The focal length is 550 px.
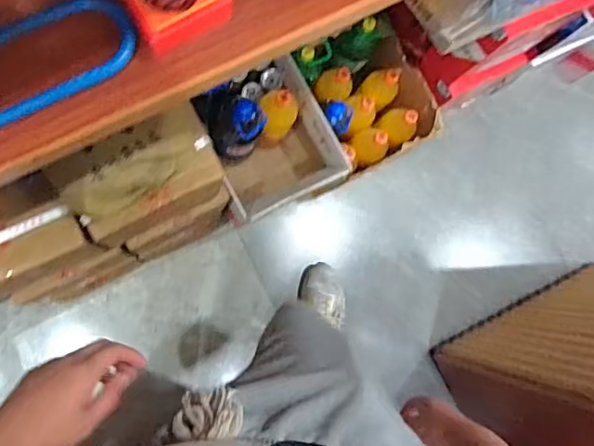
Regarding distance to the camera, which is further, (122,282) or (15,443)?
(122,282)

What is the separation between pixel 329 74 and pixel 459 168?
1.704 feet

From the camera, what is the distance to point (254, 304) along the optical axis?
147.7 cm

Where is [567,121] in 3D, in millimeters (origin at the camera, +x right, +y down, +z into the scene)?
(751, -300, 1694)

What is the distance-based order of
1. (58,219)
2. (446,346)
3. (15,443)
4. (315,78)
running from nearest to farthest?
(15,443) → (58,219) → (315,78) → (446,346)

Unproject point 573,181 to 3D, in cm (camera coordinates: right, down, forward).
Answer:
(76.2, -12.8, 170.5)

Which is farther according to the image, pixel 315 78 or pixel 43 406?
pixel 315 78

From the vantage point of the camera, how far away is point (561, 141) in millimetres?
1701

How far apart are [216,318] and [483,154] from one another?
87.6 centimetres

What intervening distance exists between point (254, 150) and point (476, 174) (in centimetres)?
68.1

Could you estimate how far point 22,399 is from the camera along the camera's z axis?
19.16 inches

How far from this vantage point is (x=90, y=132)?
484 millimetres

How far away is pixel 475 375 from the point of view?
1463mm

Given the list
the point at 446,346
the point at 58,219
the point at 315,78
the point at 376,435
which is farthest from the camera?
the point at 446,346

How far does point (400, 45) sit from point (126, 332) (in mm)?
1016

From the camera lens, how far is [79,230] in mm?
769

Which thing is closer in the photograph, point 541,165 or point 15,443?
point 15,443

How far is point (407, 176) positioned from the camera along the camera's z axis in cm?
161.6

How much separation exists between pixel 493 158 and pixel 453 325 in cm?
48.1

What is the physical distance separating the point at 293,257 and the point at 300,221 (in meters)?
0.102

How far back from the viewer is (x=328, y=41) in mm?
1257

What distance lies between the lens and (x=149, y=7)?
1.478ft

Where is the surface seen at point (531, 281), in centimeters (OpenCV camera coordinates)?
(60.2, 14.5, 160.2)
